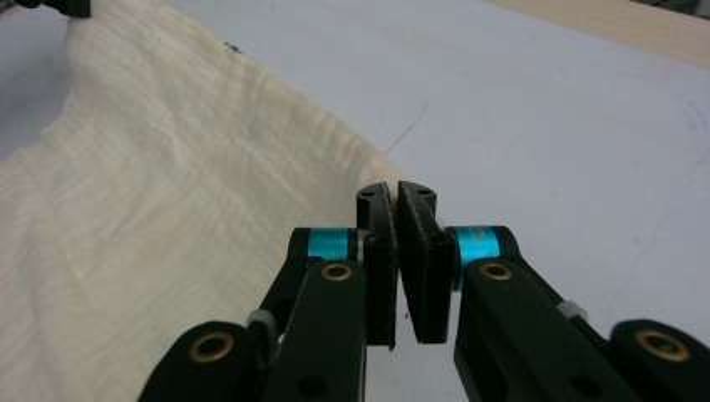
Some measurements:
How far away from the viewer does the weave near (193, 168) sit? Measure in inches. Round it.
9 inches
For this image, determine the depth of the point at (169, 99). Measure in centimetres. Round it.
24 centimetres
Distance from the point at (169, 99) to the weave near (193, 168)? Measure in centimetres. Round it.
6 centimetres
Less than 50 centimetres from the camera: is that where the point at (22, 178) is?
yes
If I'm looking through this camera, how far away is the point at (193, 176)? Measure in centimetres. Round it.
22 centimetres
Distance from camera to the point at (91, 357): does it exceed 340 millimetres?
no
